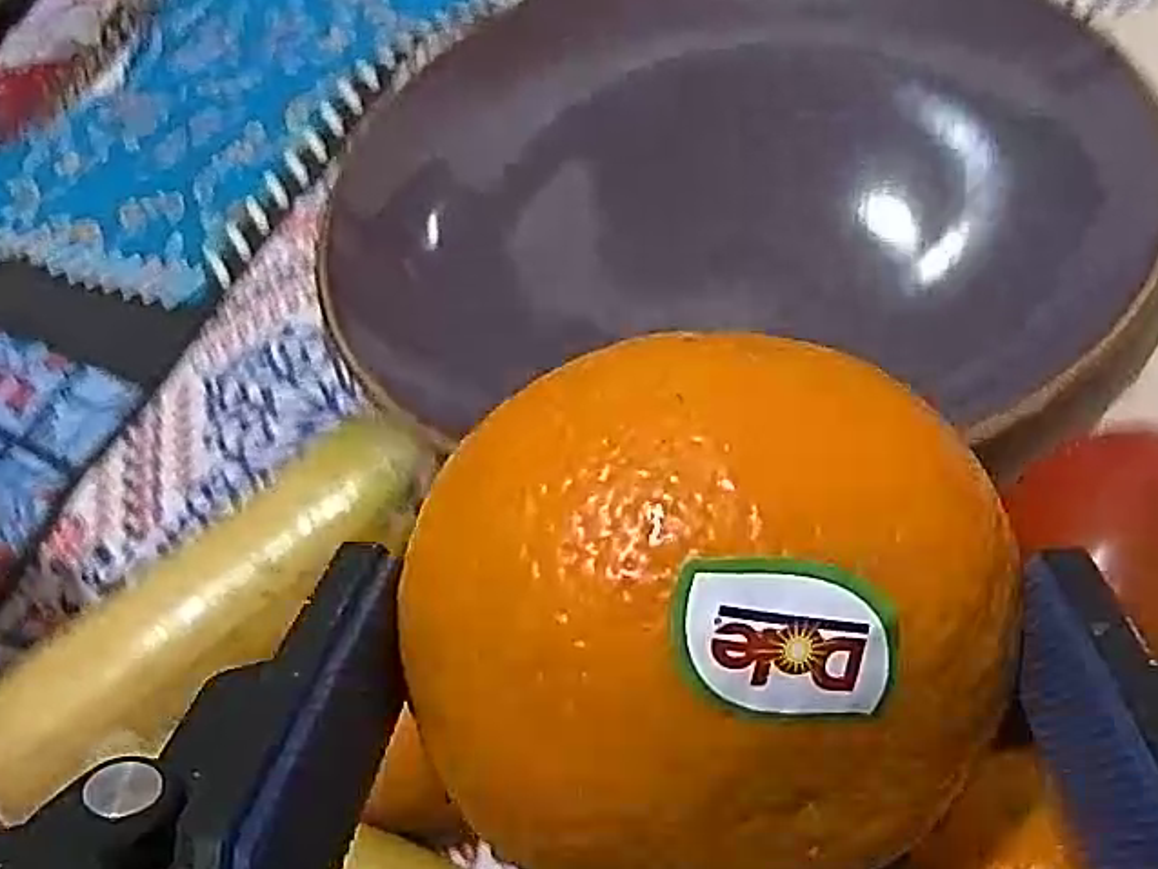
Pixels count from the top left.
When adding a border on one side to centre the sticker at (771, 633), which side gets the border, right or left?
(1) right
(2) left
1
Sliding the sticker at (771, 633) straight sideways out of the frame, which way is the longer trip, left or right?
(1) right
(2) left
2
